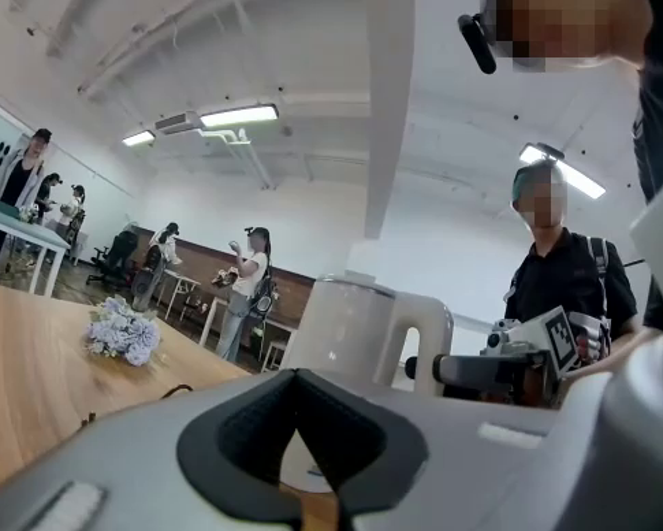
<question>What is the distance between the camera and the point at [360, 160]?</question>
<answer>About 9.9 ft</answer>
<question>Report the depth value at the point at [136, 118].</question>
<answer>About 8.8 ft</answer>
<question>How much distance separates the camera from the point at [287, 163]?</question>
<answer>About 11.3 ft</answer>
